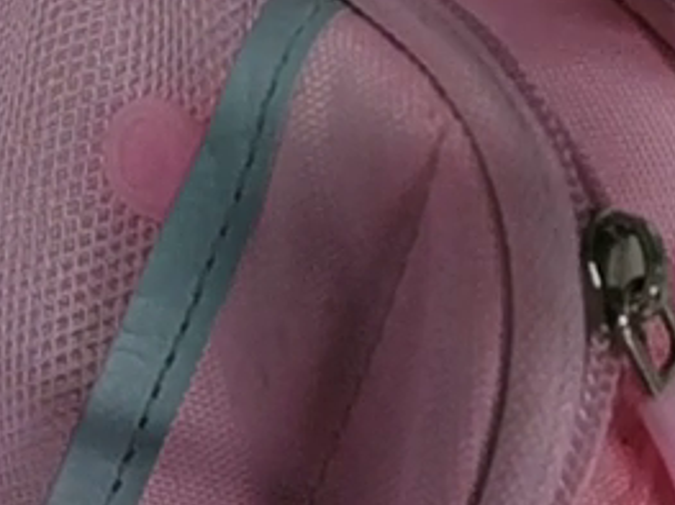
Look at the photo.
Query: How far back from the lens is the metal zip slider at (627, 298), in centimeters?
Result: Somewhere near 7.7 cm.
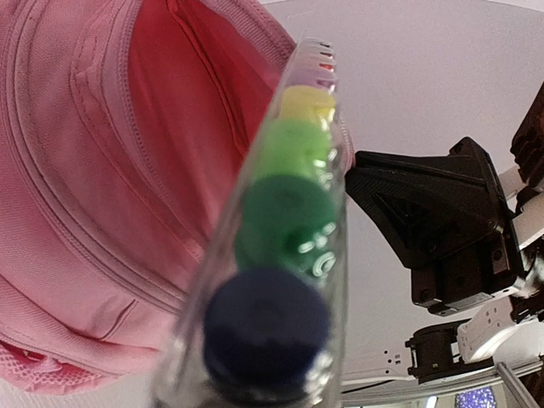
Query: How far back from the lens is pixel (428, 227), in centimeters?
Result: Somewhere near 14.5 cm.
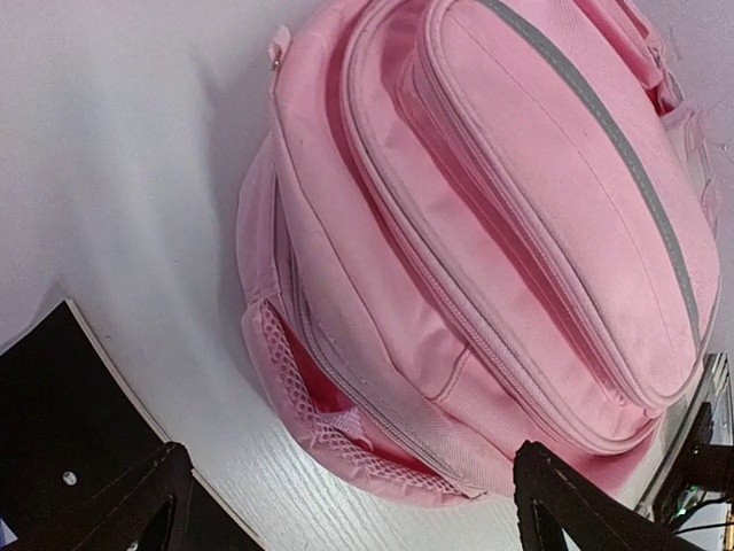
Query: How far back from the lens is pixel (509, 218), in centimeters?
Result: Somewhere near 11.6 cm.
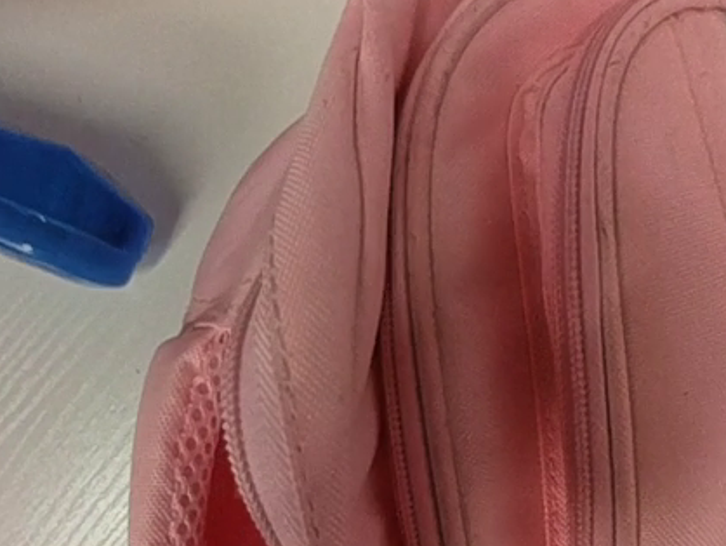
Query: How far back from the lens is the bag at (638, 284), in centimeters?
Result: Somewhere near 15.2 cm.
